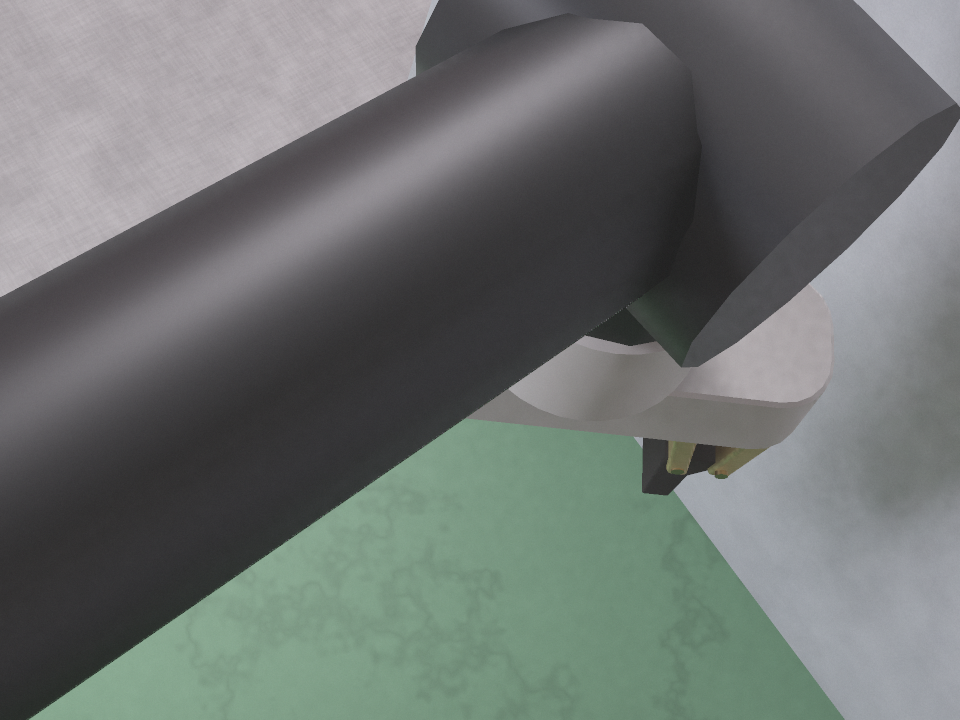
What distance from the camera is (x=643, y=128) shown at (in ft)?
1.43

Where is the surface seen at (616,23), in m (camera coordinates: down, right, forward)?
(-0.075, 0.030, 0.450)

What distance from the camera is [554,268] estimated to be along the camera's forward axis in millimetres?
418

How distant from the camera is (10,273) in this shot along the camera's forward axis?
5.732 ft

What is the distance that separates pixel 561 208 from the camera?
16.46 inches

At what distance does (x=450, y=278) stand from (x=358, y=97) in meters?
1.52

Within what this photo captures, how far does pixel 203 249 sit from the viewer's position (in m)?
0.38

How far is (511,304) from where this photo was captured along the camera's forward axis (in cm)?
41.0

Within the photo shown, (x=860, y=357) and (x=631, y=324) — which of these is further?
(x=860, y=357)

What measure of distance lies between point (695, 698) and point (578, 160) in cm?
48.7

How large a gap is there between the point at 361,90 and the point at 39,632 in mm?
1589

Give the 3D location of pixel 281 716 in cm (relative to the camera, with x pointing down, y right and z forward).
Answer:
(14.6, -8.1, 82.7)

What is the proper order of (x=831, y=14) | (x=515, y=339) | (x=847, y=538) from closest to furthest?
1. (x=515, y=339)
2. (x=831, y=14)
3. (x=847, y=538)

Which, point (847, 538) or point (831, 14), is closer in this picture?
point (831, 14)

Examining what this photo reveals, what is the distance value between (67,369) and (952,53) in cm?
35.7

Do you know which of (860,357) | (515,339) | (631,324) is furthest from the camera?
(860,357)

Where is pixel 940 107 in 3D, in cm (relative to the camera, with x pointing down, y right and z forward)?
(-5.7, 10.4, 45.6)

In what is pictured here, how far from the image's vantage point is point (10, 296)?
377mm

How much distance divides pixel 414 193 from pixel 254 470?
0.224ft

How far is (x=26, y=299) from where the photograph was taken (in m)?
0.37

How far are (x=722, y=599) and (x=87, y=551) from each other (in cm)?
57.7

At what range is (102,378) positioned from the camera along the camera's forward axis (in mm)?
354

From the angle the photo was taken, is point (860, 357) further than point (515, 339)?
Yes
